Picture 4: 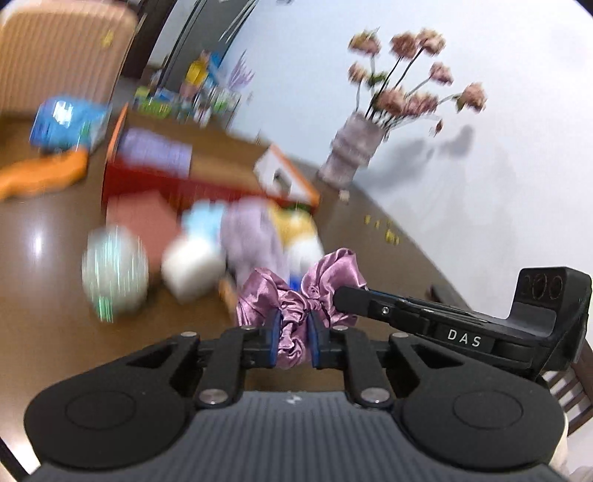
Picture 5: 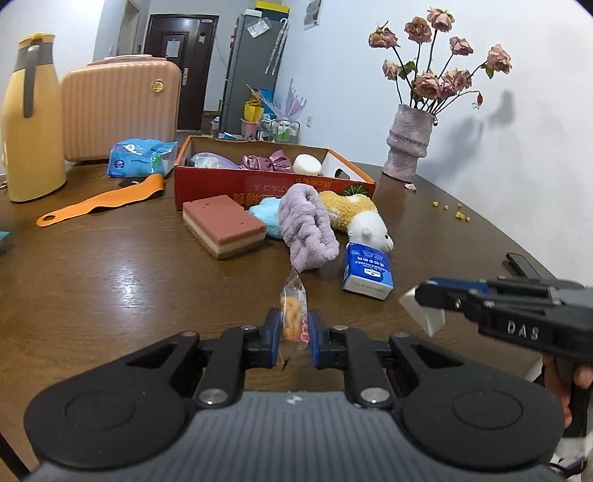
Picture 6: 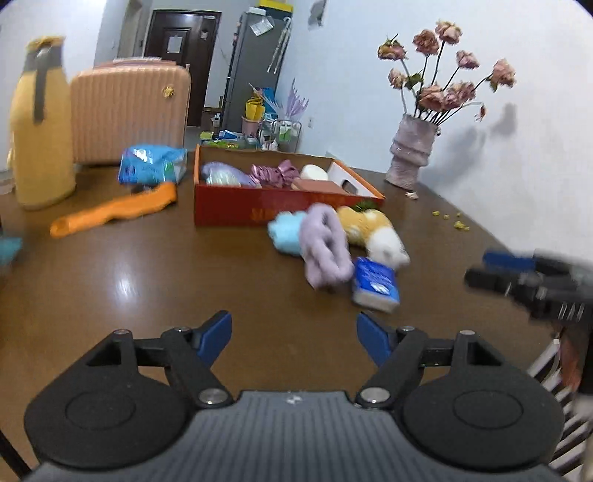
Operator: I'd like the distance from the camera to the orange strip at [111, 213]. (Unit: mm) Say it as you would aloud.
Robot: three hundred seventy-one millimetres
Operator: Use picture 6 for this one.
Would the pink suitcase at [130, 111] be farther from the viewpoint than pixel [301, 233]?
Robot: yes
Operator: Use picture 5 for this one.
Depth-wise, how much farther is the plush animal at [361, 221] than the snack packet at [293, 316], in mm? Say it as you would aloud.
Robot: two hundred twenty-four millimetres
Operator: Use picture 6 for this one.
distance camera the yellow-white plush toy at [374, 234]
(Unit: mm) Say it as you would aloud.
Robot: four hundred fourteen millimetres
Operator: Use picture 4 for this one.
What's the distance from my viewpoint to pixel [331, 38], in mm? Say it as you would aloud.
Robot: one thousand two hundred eighteen millimetres
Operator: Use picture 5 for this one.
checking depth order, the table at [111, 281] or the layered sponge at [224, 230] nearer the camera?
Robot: the table
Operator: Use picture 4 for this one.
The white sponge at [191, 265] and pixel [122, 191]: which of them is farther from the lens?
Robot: pixel [122, 191]
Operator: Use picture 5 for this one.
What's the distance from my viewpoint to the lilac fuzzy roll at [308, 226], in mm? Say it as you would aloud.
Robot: three hundred millimetres
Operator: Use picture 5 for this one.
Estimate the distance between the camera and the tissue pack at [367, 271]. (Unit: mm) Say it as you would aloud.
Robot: three hundred three millimetres
